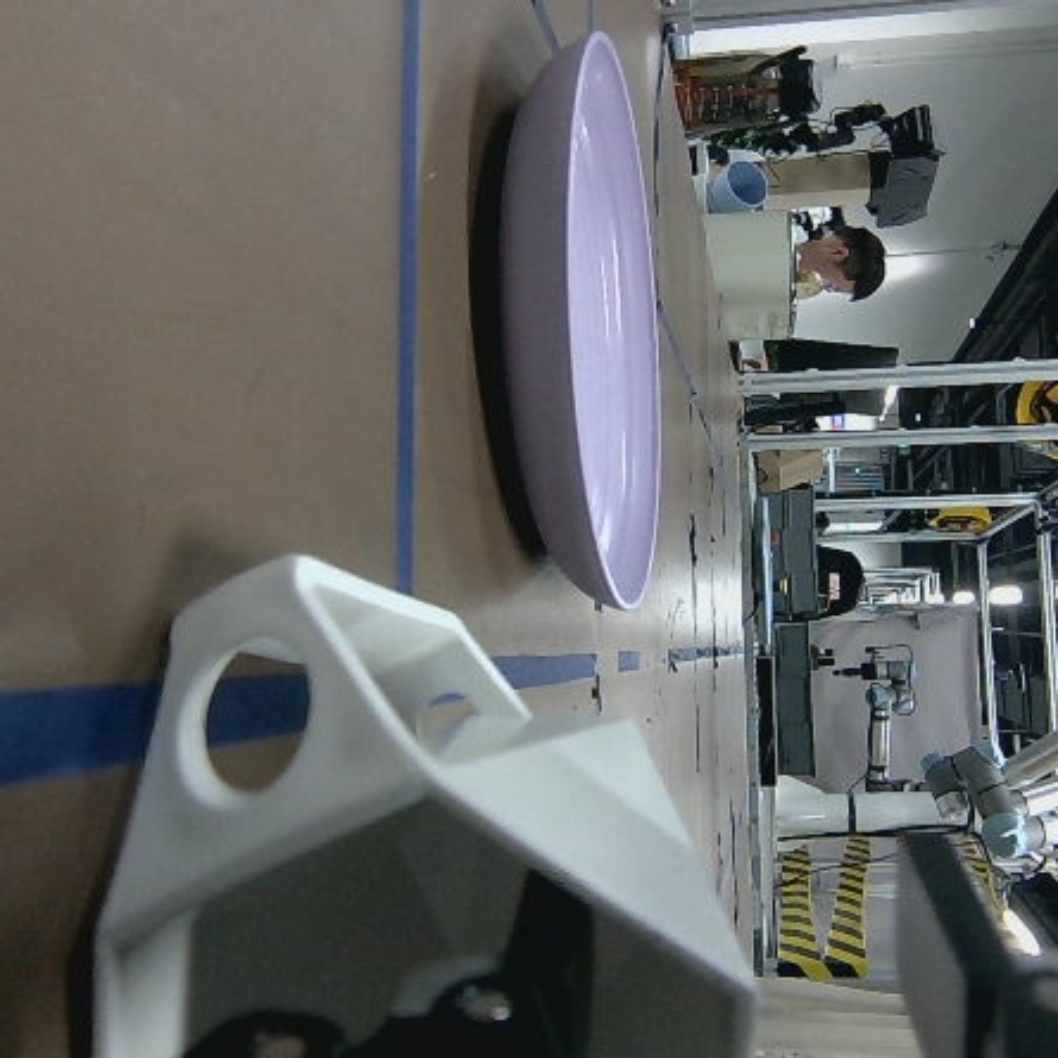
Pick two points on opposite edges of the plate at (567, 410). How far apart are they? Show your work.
Physical size ≈ 16.5 cm
Opposite edges: (568, 47), (590, 596)
Size in the image = √((590 - 568)² + (596 - 47)²) = 549 px
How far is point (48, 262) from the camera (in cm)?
12.6
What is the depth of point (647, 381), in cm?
48.1
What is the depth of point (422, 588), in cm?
25.1
